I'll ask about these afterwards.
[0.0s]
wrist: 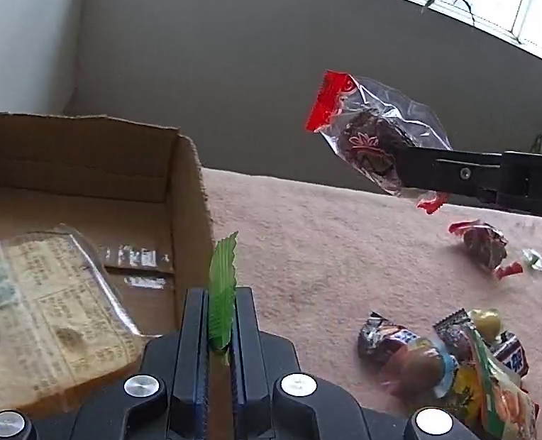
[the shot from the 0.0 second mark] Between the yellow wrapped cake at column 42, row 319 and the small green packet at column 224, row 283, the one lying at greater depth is the yellow wrapped cake.
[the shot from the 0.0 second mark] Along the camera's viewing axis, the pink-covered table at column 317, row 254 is 13.5 inches out.
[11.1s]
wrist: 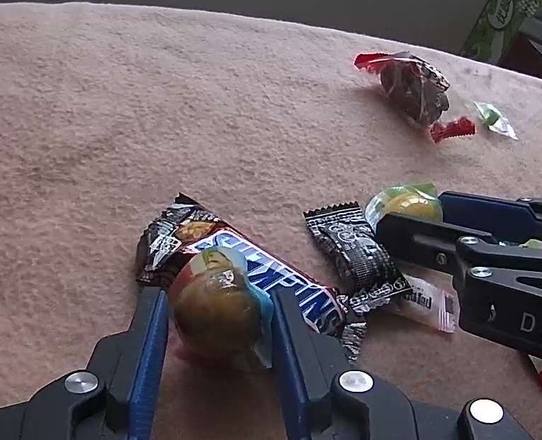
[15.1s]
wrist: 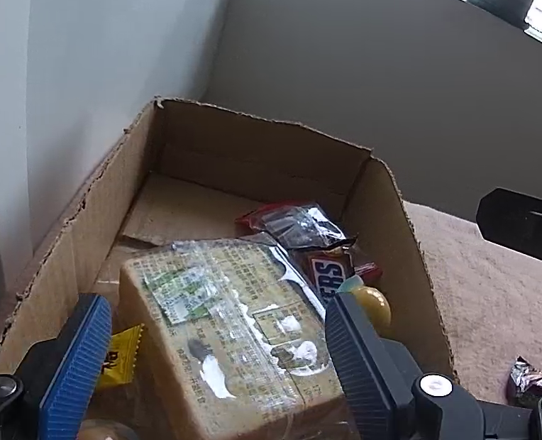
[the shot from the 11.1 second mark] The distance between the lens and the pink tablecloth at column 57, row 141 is 6.5 inches.
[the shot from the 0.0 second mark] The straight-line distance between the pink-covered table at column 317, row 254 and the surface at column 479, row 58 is 30.1 inches.
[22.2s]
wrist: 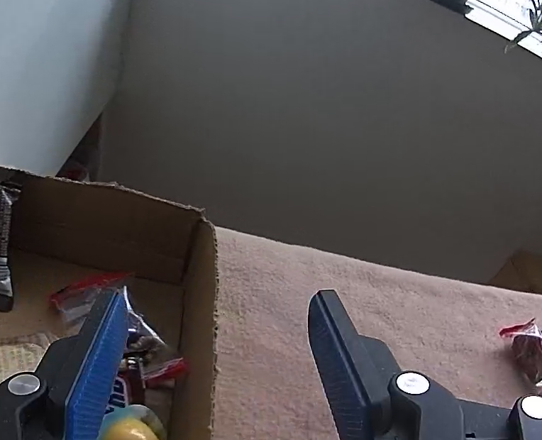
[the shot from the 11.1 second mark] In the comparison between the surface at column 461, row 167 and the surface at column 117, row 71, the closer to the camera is the surface at column 117, row 71.
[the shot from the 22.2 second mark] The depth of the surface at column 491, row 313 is 14.6 inches.
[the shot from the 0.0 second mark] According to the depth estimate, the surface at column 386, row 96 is 8.1 inches from the camera.
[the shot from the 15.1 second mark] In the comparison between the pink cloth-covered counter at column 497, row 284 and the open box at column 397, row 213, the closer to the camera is the open box.
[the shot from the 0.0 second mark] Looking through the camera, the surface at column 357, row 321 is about 11.6 inches away.
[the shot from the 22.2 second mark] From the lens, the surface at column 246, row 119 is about 30.1 inches away.
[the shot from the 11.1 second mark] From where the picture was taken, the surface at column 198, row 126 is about 7.9 inches away.
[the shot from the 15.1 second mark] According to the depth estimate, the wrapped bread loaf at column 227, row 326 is 7.1 inches from the camera.
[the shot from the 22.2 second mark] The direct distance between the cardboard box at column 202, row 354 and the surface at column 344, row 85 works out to 24.5 inches.
